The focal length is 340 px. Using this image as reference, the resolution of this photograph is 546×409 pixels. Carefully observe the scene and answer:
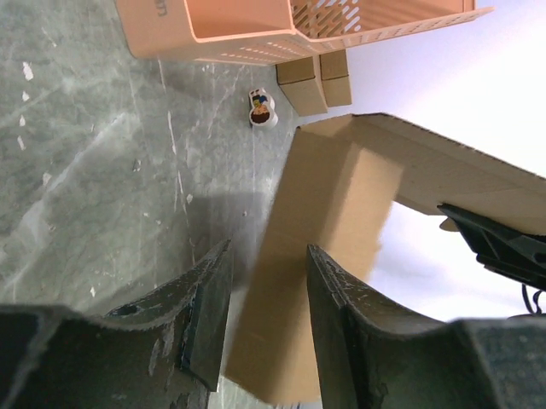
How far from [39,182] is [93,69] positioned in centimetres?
6.9

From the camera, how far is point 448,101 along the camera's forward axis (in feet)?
2.464

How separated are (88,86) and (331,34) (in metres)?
0.373

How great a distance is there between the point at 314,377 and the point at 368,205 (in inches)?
3.74

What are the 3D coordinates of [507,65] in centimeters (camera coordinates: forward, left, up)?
(70.9, -50.5, 30.5)

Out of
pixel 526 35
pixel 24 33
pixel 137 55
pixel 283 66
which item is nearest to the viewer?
pixel 24 33

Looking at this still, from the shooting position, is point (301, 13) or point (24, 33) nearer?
point (24, 33)

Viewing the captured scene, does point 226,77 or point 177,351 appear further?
point 226,77

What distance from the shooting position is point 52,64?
14.5cm

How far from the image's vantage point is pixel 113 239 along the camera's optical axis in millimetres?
170

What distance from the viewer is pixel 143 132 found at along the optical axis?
202mm

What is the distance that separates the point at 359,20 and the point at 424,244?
0.572m

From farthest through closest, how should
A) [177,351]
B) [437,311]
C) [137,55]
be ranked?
[437,311], [137,55], [177,351]

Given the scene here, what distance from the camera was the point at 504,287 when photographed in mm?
783

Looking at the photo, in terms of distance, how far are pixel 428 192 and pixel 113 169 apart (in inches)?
8.66

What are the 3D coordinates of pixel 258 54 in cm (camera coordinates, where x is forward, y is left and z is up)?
(32.9, 1.4, 15.1)

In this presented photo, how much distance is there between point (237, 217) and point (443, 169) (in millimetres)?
196

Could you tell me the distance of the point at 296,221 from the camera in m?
0.170

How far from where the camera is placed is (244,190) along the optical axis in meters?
0.359

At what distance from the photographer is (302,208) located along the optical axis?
0.556 ft

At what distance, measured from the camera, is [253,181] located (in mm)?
390

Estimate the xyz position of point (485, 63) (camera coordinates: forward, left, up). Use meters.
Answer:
(0.720, -0.466, 0.313)
